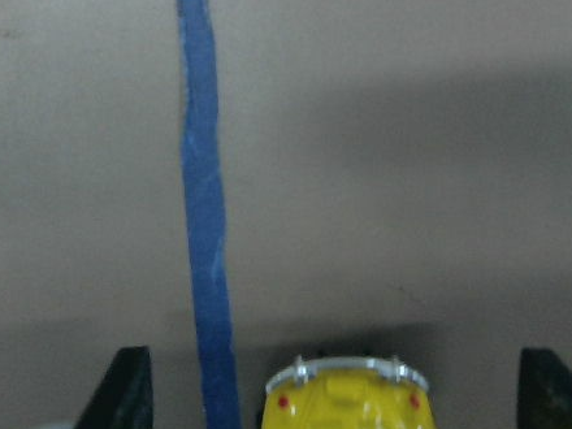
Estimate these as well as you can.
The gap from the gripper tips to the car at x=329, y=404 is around 1.2 centimeters.
